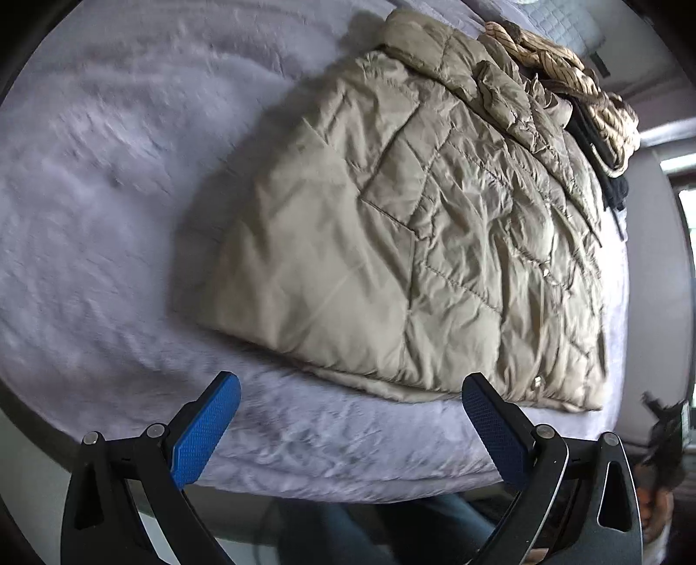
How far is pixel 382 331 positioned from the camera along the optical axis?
0.147 meters

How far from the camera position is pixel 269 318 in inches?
4.85

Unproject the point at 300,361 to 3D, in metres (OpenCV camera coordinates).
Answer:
(-0.027, 0.037, 0.144)

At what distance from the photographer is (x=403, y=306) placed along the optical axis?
15.5 cm

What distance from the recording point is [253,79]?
169mm

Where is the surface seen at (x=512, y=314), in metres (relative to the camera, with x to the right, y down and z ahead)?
(0.141, 0.017, 0.201)

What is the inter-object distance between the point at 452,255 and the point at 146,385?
8.47 inches

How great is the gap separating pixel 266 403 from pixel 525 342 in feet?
0.715

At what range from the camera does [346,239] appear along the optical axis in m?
0.146

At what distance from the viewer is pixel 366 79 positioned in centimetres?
18.1

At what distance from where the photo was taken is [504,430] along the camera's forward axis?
0.068m

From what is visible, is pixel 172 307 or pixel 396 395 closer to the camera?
pixel 172 307

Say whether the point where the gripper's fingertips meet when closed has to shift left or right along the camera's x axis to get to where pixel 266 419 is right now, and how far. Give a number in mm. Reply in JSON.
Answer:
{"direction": "left", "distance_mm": 46}

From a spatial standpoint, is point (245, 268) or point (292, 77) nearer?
point (245, 268)

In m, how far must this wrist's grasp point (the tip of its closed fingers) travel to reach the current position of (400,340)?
0.037

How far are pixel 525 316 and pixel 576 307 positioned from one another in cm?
15.5

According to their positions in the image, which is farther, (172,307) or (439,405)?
(439,405)

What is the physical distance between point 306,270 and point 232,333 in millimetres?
48

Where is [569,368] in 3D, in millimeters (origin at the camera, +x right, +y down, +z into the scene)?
(272, 90, 238)

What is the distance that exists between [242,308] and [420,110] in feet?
0.752

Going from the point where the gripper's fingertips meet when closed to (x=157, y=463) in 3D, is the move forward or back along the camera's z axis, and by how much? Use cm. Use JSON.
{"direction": "back", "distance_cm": 8.4}

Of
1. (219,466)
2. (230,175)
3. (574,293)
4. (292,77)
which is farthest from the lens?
(574,293)

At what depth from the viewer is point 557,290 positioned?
0.800 ft

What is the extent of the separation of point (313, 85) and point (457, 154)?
0.487 ft

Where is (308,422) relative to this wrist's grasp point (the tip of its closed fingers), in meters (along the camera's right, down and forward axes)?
(-0.024, 0.038, 0.009)

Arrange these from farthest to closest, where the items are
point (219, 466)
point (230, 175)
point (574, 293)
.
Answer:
1. point (574, 293)
2. point (230, 175)
3. point (219, 466)

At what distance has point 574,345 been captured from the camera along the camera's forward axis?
249 millimetres
